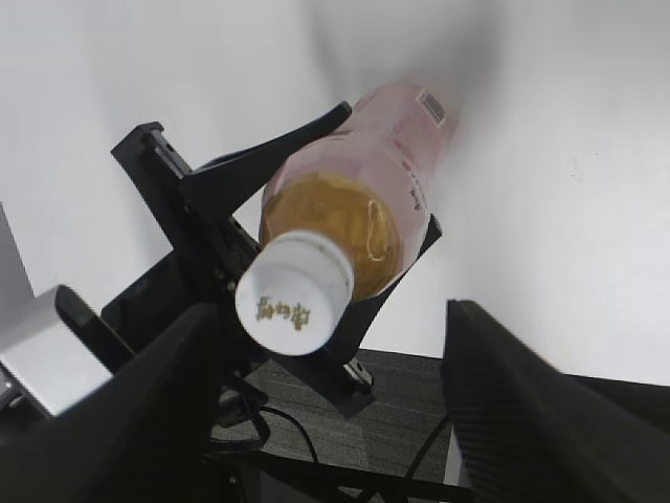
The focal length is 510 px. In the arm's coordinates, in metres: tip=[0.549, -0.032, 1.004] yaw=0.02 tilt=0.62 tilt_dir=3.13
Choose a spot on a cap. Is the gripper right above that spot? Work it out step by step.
Cap: pixel (294, 293)
Going straight down, the gripper lands at: (560, 145)
Error right in the picture ≈ -0.016 m
Error up in the picture ≈ 0.004 m
Picture right, in the arm's axes = (cos(yaw), sin(yaw)) = (cos(0.02), sin(0.02)) = (1.000, 0.020)
Picture up, in the arm's axes = (-sin(yaw), cos(yaw)) = (-0.020, 1.000)
Move = error right × picture right + error up × picture up = -0.016 × (1.000, 0.020) + 0.004 × (-0.020, 1.000) = (-0.016, 0.004) m
New position = tip + move = (0.549, -0.032) + (-0.016, 0.004) = (0.533, -0.028) m
Length of the move = √((-0.016)² + 0.004²) = 0.016 m
Lined up (within 0.02 m)? 0.016 < 0.02, so yes
